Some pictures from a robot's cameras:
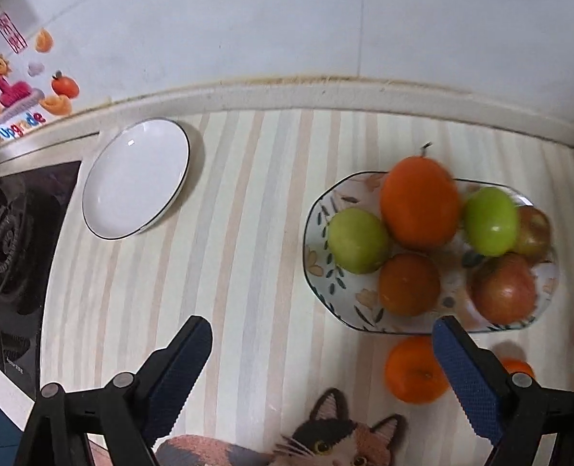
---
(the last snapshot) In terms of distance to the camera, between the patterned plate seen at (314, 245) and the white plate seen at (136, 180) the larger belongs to the white plate.
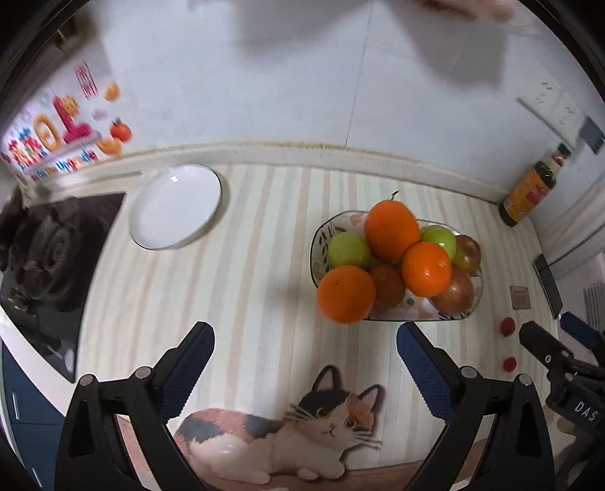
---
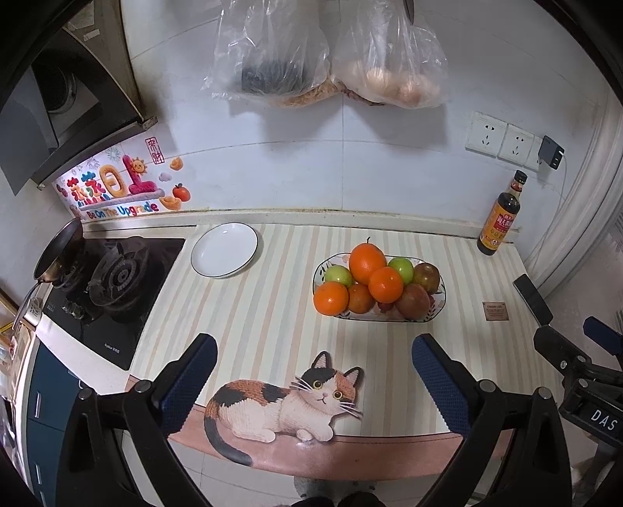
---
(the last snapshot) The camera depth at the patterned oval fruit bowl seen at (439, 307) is 42 cm.
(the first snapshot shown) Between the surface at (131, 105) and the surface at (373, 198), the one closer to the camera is the surface at (373, 198).
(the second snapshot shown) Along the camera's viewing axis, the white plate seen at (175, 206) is 35 cm out.
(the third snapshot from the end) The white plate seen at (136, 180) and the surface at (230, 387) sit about 28 cm from each other.
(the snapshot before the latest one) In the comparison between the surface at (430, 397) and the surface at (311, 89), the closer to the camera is the surface at (430, 397).
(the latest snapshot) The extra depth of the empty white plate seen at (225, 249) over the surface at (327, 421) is 24 cm.
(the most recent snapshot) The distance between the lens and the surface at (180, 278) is 54 cm.
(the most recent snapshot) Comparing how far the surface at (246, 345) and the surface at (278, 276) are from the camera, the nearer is the surface at (246, 345).
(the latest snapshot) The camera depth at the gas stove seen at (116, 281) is 52 cm.
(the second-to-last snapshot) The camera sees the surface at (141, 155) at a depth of 37 cm.
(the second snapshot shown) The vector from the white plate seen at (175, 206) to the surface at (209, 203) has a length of 7 cm.
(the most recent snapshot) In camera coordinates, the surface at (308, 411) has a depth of 35 cm.
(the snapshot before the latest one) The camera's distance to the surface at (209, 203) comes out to 34 cm.
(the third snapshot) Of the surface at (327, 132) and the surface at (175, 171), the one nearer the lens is the surface at (327, 132).
